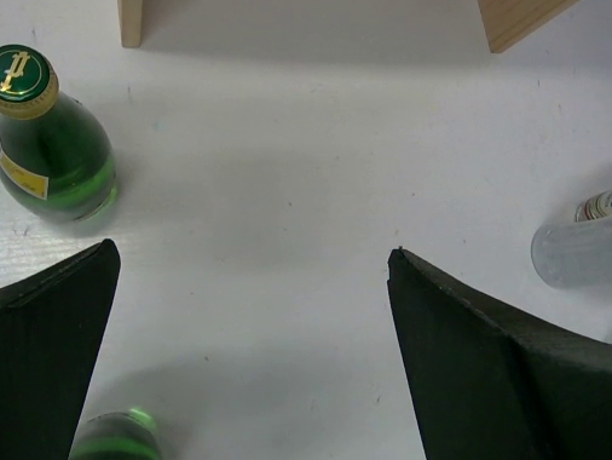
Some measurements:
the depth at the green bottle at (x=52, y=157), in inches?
~9.4 inches.
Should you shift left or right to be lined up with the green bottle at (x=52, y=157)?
Left.
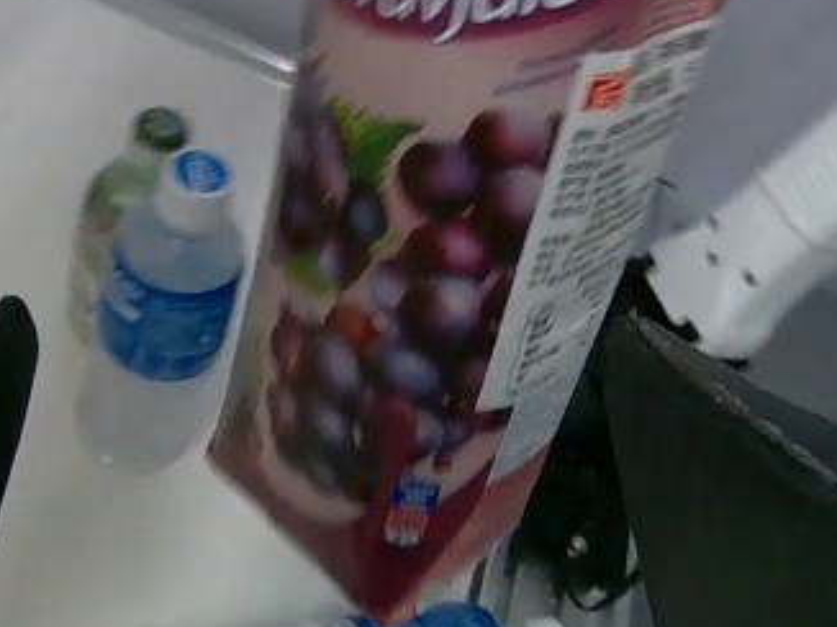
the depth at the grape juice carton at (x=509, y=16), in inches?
~6.5 inches.
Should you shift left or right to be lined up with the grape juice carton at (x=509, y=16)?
Right.
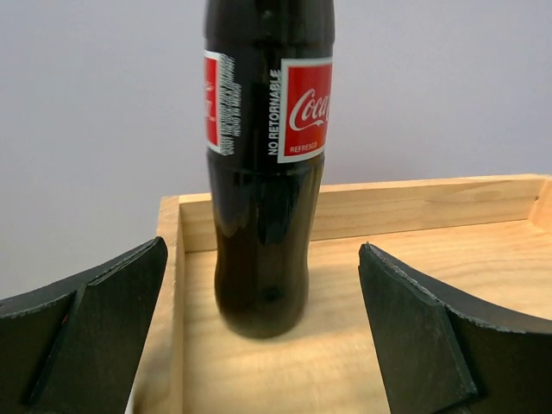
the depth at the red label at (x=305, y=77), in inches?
~5.7 inches.
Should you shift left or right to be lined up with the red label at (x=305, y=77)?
Right.
